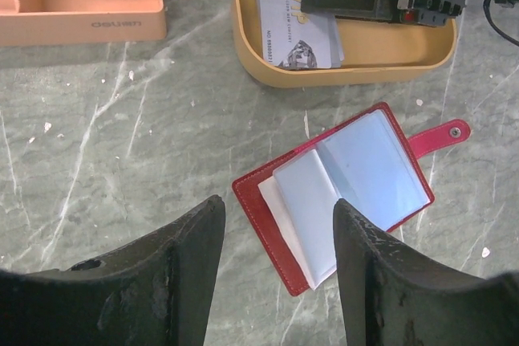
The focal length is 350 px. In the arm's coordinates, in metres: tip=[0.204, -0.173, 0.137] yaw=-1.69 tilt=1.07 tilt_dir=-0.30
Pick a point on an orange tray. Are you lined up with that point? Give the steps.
Orange tray: pixel (20, 6)
Going straight down, the gripper lands at: (232, 209)
Offset right in the image: about -0.139 m
Offset up in the image: about 0.117 m
Image right, in the arm's axes = (cos(yaw), sin(yaw)) = (cos(-1.69), sin(-1.69)) = (-0.119, -0.993)
Image up, in the arm's axes = (-sin(yaw), cos(yaw)) = (0.993, -0.119)
Move = offset right * image right + offset up * image up = -0.139 * (-0.119, -0.993) + 0.117 * (0.993, -0.119) = (0.133, 0.124) m
Goal = tip + move = (0.204, -0.173) + (0.133, 0.124) = (0.337, -0.049) m
Distance to move = sqrt(0.133^2 + 0.124^2) = 0.182 m
Lined up (within 0.02 m)? 0.182 >= 0.02, so no
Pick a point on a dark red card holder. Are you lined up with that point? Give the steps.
Dark red card holder: pixel (448, 133)
Going straight down, the gripper lands at: (232, 209)
Offset right in the image: about 0.203 m
Offset up in the image: about 0.076 m
Image right, in the arm's axes = (cos(yaw), sin(yaw)) = (cos(-1.69), sin(-1.69)) = (-0.119, -0.993)
Image up, in the arm's axes = (-sin(yaw), cos(yaw)) = (0.993, -0.119)
Move = offset right * image right + offset up * image up = 0.203 * (-0.119, -0.993) + 0.076 * (0.993, -0.119) = (0.051, -0.211) m
Goal = tip + move = (0.204, -0.173) + (0.051, -0.211) = (0.255, -0.384) m
Distance to move = sqrt(0.051^2 + (-0.211)^2) = 0.217 m
Lined up (within 0.02 m)? 0.217 >= 0.02, so no
